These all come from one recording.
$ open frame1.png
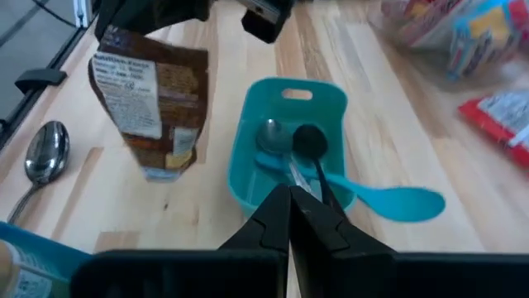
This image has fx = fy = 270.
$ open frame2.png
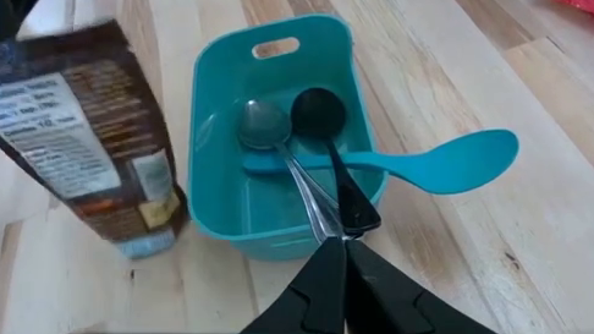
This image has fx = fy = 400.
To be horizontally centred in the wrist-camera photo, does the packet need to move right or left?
right
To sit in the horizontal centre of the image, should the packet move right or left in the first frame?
right
